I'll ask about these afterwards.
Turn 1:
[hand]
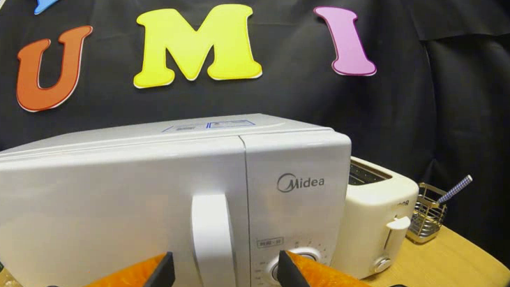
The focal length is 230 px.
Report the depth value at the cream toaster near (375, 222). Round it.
Maybe 8 inches.
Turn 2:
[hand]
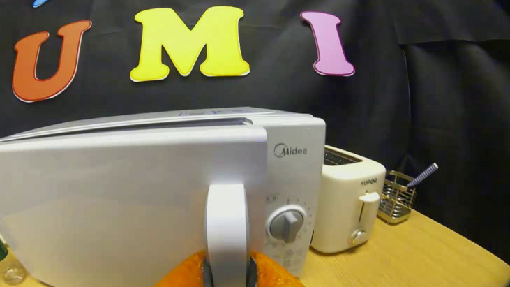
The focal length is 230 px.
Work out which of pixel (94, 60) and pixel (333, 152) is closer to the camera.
Pixel (333, 152), by the look of it.
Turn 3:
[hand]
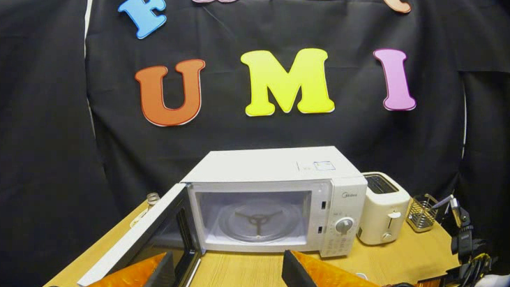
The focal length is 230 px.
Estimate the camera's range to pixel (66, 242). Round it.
About 25 inches.
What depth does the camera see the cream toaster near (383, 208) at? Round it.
Depth: 17 inches.
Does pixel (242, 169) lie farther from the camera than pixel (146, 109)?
No.
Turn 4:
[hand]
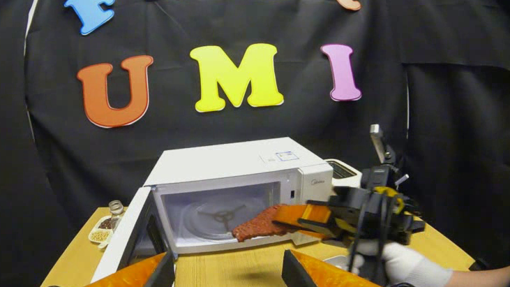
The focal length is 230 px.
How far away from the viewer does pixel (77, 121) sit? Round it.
That's 25 inches.
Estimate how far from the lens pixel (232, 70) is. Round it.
Close to 32 inches.
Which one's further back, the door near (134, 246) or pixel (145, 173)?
Farther: pixel (145, 173)
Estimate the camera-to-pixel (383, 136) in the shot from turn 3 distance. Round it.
Approximately 32 inches.
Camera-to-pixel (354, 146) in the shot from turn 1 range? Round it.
The depth is 25 inches.
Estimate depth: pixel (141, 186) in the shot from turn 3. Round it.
35 inches.
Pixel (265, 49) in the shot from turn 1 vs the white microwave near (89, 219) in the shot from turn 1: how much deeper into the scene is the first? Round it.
Close to 18 inches.
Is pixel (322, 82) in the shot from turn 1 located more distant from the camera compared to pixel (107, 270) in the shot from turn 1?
Yes.
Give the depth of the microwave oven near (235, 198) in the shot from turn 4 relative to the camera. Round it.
I'd say 26 inches.
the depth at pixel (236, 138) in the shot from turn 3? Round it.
About 33 inches from the camera.
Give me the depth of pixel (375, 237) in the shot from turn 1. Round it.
It's roughly 8 inches from the lens.
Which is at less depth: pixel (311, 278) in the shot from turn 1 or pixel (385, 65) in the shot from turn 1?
It looks like pixel (311, 278) in the shot from turn 1 is nearer.
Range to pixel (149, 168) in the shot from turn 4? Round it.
The depth is 30 inches.
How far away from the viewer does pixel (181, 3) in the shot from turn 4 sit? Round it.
Roughly 27 inches.
